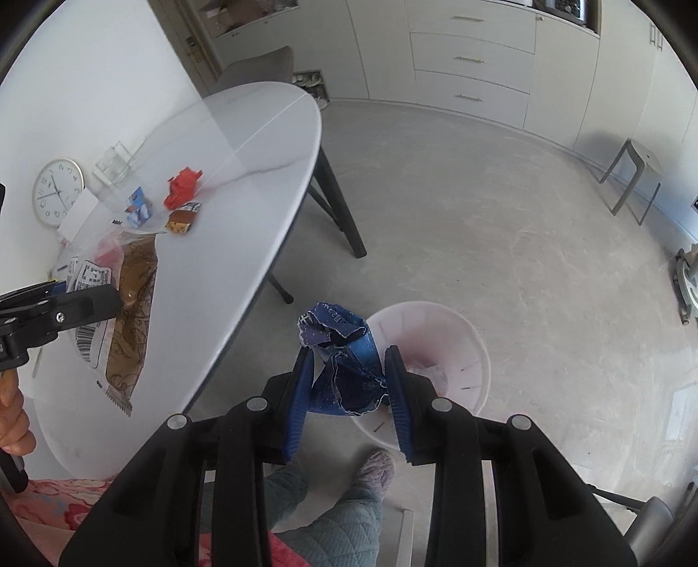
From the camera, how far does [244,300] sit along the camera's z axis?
0.270 meters

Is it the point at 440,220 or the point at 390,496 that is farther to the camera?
the point at 440,220

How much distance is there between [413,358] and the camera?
60.0cm

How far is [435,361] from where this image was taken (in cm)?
58.3

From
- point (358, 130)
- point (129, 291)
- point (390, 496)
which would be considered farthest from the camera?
point (358, 130)

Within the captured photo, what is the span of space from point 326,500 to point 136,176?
1.240 metres

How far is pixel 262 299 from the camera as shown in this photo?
1.175 metres

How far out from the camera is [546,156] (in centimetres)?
123.0

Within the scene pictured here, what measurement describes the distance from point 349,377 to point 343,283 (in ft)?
3.333

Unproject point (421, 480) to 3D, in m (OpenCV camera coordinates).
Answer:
(0.251, 0.661, 0.724)

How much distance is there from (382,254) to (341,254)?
18.5 centimetres

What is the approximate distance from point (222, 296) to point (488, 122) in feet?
6.569

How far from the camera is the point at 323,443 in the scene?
85.0 cm

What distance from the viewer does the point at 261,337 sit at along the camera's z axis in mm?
1089

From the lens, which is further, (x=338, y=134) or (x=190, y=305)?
(x=338, y=134)

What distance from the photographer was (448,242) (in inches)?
43.64

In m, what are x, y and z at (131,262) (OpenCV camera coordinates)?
(-0.108, -0.012, 0.101)
